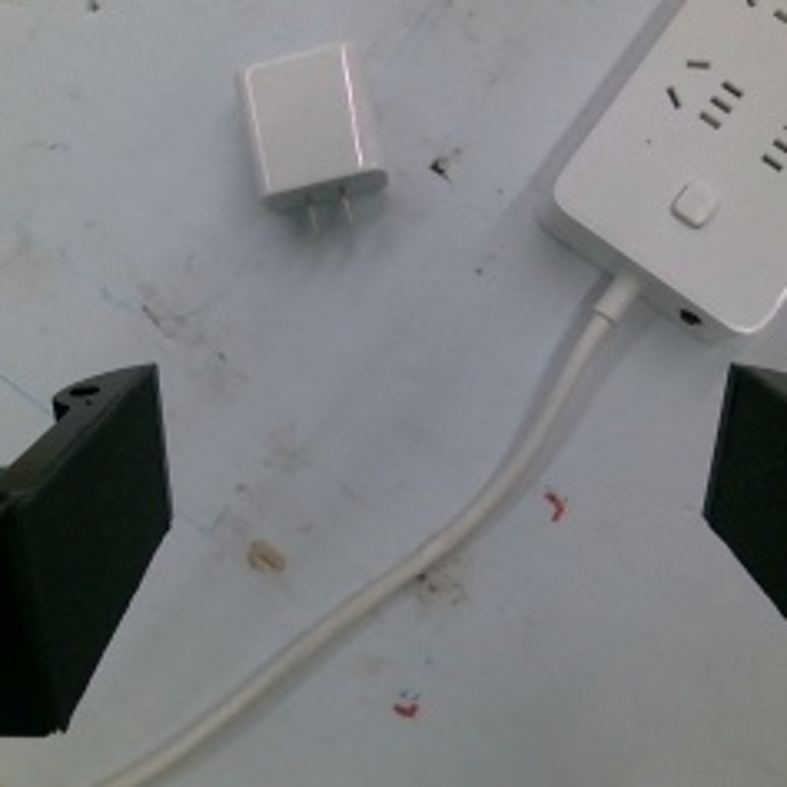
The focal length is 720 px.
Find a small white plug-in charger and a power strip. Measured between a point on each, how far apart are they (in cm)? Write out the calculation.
Small white plug-in charger: at (320, 161), depth ≈ 25.1 cm
Power strip: at (772, 101), depth ≈ 24.0 cm
Gap in the image plane ≈ 15.3 cm
Depth gap = 25.1 − 24.0 = 1.1 cm
Straight-line distance = √(gap in the image plane² + depth gap²) = √(15.3² + 1.1²) = 15.3 cm
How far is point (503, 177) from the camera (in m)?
0.275
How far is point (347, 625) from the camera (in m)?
0.274
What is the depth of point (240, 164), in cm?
28.2
